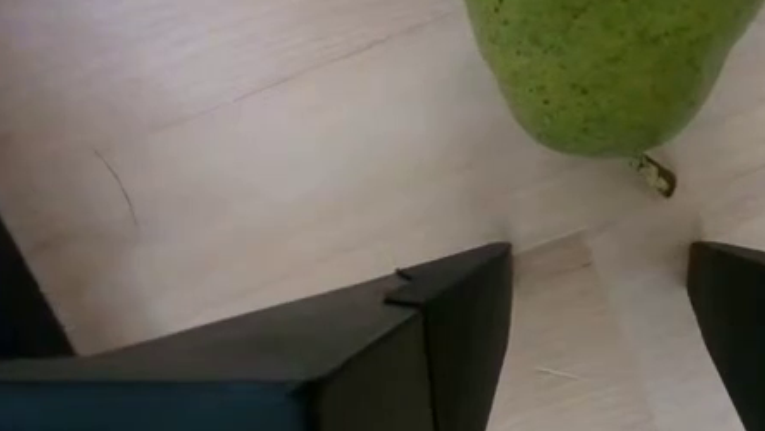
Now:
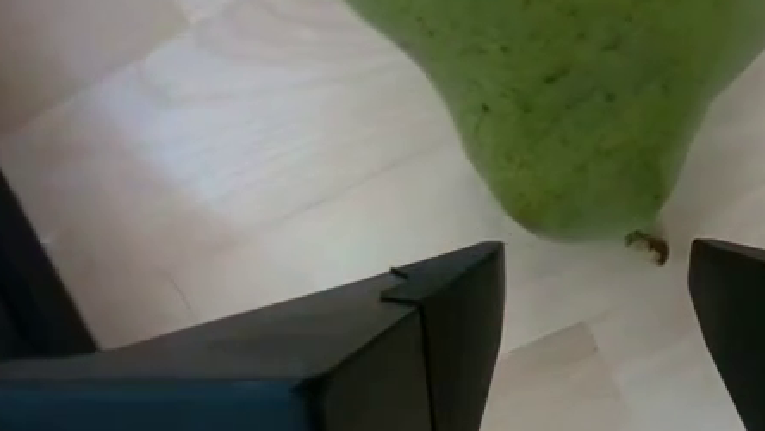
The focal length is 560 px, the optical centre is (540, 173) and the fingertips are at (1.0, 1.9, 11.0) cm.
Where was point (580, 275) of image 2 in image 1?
[584, 186]
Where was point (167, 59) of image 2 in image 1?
out of view
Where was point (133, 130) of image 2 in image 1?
out of view
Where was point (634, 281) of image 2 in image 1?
[639, 202]
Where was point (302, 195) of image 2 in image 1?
[271, 69]
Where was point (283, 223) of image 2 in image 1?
[246, 100]
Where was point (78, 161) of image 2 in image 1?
out of view
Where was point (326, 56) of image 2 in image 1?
out of view
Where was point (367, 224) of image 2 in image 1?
[348, 108]
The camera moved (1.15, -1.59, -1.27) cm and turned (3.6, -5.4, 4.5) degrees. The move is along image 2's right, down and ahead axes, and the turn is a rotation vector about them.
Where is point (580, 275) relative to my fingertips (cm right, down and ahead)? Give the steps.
Match in image 1: (584, 186)
Lens distortion: small
With the camera's turn undone = (584, 186) rotated by (-3.6, 5.4, -4.5) degrees = (640, 216)
Shift in x = 640 - 580 = 60 px
Pixels from centre = 640 - 540 = 100 px
Depth = (focal length * move right - pixels from centre * move ahead) / shift = (560 * 1.15 - 100 * (-1.27)) / 60 = (644 - (-127)) / 60 = 771 / 60 = 12.8 cm
Right of the camera = (x - centre x) * depth / focal length = (580 - 540) * 12.8 / 560 = 0.9 cm
Down from the camera = (y - centre y) * depth / focal length = (275 - 173) * 12.8 / 560 = 2.3 cm
Offset = (right, down, depth) - fingertips = (0.9, 2.3, 12.8) - (1.0, 1.9, 11.0) = (-0.1, 0.4, 1.8) cm
Between the fingers? no
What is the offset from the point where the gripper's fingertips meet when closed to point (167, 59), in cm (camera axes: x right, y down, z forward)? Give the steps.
Match in image 1: out of view, so can't triangulate
Depth by eye ~ 13.7 cm
Right of the camera ~ -9.3 cm
Down from the camera ~ -2.8 cm
Offset = (right, down, depth) - fingertips = (-9.3, -2.8, 13.7) - (1.0, 1.9, 11.0) = (-10.3, -4.7, 2.7) cm
Between the fingers? no
